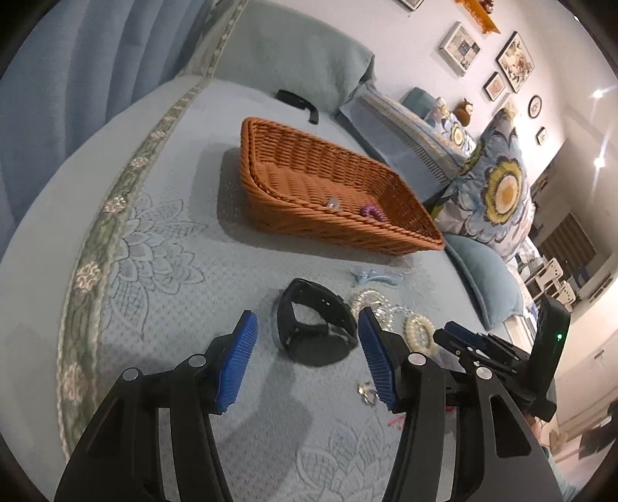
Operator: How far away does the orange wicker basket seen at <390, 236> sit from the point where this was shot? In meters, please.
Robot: 0.242 meters, roughly.
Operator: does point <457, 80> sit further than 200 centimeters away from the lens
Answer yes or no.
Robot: No.
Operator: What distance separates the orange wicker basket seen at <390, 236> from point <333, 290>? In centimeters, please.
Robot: Close to 8.3 centimeters.
